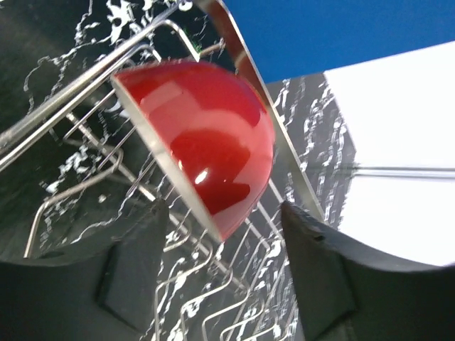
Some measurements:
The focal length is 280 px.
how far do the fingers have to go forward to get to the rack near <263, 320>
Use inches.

~0.7 in.

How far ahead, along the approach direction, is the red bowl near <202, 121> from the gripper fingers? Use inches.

~0.8 in.

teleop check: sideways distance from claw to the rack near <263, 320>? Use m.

0.053 m to the right.

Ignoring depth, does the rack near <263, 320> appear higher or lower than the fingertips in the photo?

Lower.

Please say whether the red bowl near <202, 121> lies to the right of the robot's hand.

Nope.

